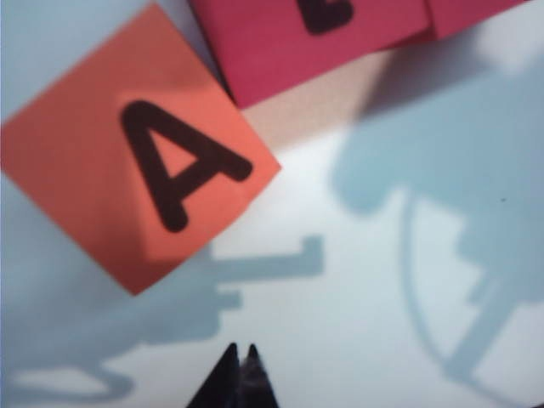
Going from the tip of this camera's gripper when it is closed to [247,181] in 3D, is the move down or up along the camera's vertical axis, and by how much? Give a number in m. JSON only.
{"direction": "up", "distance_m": 0.044}

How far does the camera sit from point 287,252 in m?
0.163

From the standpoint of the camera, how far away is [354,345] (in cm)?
18.2

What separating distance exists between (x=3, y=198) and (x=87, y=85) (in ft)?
0.263

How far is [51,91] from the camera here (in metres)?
0.089

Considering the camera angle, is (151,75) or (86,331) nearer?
(151,75)

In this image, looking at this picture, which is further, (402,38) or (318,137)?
(318,137)

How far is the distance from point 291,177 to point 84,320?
0.103m

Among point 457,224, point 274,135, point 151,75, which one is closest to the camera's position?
point 151,75

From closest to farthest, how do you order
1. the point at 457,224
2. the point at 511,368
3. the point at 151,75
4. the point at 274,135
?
the point at 151,75
the point at 274,135
the point at 457,224
the point at 511,368

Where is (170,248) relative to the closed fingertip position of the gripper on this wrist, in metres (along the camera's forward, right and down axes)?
(0.008, -0.020, -0.026)

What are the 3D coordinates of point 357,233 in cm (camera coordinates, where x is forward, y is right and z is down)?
(16.5, 3.3, 1.2)

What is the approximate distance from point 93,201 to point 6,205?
7.0cm

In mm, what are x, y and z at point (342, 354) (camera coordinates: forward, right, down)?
(182, 30, 70)

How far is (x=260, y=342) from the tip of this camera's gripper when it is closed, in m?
0.083

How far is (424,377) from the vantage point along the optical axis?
0.193 m

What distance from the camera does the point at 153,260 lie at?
103 mm

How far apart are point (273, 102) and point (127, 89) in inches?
2.54

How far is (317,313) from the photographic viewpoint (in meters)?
0.174

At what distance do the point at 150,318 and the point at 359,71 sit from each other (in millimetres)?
130

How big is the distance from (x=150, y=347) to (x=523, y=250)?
17.4 centimetres

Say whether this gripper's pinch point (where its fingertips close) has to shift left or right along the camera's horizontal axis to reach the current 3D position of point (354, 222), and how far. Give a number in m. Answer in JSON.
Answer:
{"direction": "right", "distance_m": 0.041}

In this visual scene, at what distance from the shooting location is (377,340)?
0.183 m

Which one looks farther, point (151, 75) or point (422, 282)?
point (422, 282)

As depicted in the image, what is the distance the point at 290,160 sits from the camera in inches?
5.98

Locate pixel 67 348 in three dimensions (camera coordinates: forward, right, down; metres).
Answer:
(0.161, -0.088, 0.060)

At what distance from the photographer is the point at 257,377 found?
82 millimetres
